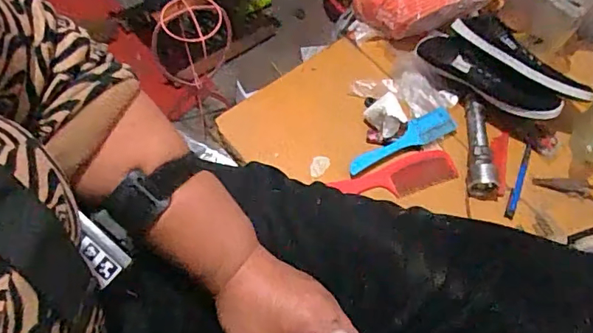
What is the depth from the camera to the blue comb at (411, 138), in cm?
71.9
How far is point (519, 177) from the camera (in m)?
0.720
